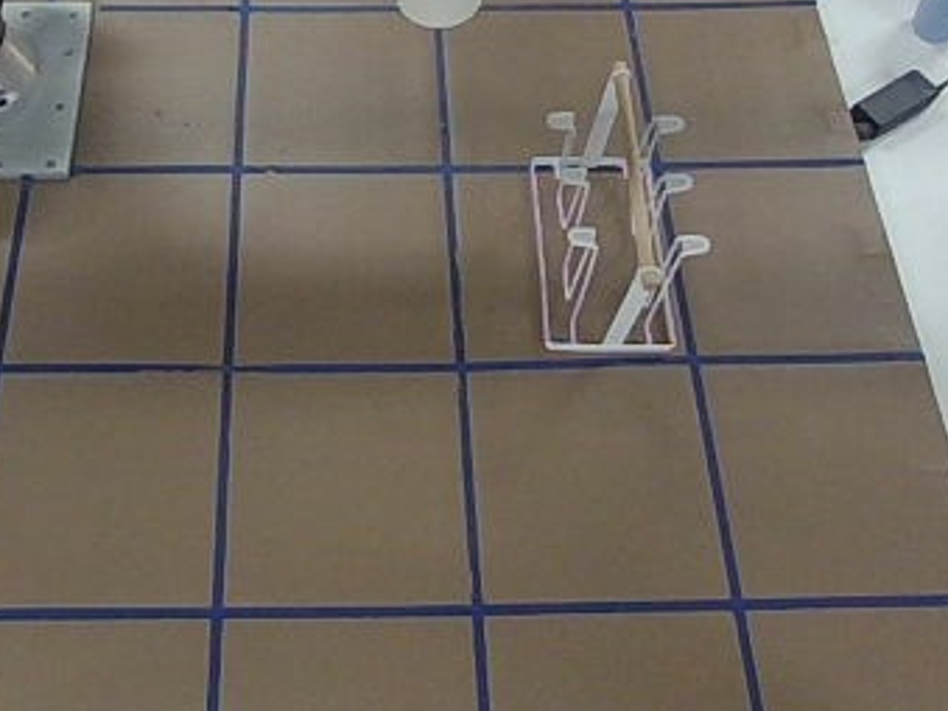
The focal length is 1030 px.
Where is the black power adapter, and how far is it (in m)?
(871, 113), 1.280 m
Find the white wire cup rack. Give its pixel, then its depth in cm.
(608, 261), 111.7 cm
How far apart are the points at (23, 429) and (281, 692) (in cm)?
35.7
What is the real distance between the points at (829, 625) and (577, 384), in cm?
30.6
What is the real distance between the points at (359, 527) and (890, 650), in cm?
48.8
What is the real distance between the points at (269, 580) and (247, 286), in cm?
30.6
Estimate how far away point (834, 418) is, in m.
1.030
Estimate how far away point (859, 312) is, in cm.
108.7
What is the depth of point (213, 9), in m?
1.302
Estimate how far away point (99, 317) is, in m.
1.094
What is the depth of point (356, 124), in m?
1.218
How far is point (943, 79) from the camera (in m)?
1.329
